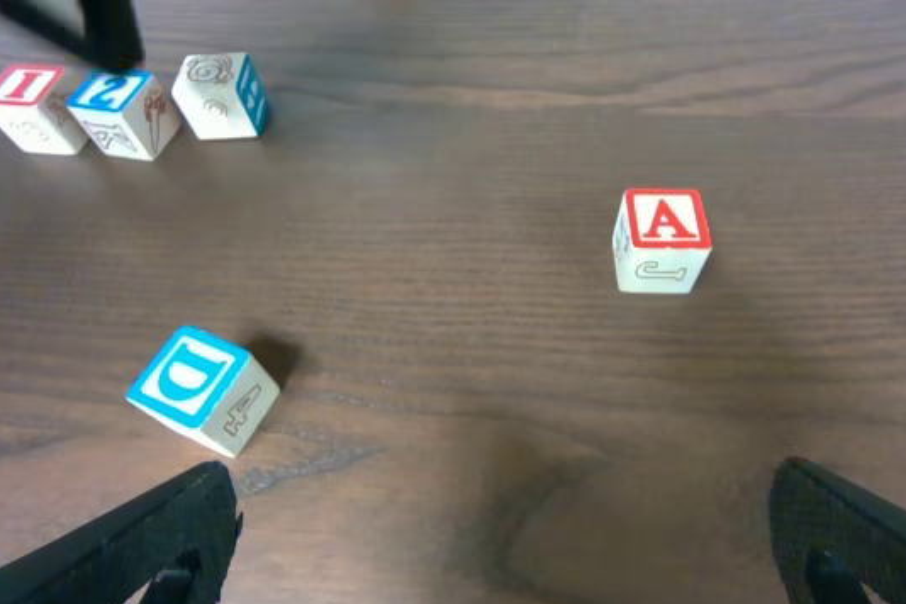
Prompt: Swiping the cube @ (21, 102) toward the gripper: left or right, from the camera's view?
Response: right

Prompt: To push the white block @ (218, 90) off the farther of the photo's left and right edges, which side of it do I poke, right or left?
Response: left

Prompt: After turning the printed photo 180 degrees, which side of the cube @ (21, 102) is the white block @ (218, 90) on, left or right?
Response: left

